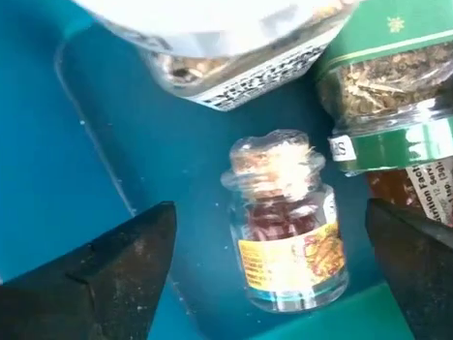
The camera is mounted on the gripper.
How far should I advance the hand so its fingertips are level with the blue bin located at <75, 146> (inches)?
=> I'd say 1.2 inches.
Gripper needs to face the blue bin located at <75, 146>. What's the shift across and up/down (inches)?
=> Roughly 3.3 inches to the left and 0.6 inches up.
